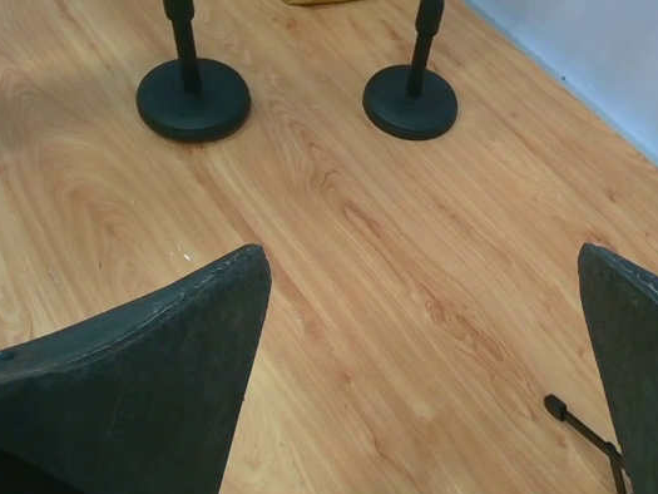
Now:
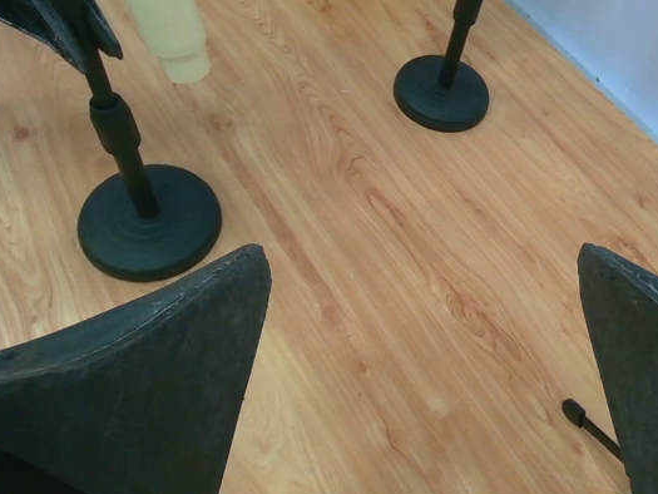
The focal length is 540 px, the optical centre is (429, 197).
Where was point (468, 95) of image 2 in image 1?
[436, 103]
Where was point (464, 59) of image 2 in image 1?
[430, 67]
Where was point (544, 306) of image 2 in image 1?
[522, 305]
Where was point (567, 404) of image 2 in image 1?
[548, 399]
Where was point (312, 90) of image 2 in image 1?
[282, 108]
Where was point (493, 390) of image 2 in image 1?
[476, 391]
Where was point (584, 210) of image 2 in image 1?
[556, 208]
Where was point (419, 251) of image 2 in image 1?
[396, 260]
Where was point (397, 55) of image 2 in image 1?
[365, 67]
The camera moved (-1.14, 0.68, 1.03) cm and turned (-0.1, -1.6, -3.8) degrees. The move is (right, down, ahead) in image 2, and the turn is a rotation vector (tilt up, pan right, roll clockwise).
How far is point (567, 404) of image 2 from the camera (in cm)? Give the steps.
Match in image 1: (548, 399)
Lens distortion: small
Corrected for the turn = (548, 399) rotated by (0.1, 1.6, 3.8) degrees = (550, 407)
Shift in x = 550 - 567 = -17 px
Pixels from centre = 550 - 429 = 121 px
Depth = (focal length × move right - pixels from centre × move ahead) / shift = (540 × (-1.14) - 121 × 1.03) / (-17) = (-615.6 - 124.63) / (-17) = -740.23 / (-17) = 43.5 cm
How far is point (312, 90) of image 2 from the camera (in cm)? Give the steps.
Match in image 1: (282, 108)
Lens distortion: small
Corrected for the turn = (282, 108) rotated by (0.1, 1.6, 3.8) degrees = (304, 99)
Shift in y = 99 - 90 = 9 px, too small to triangulate
Estimated depth ≈ 58.2 cm
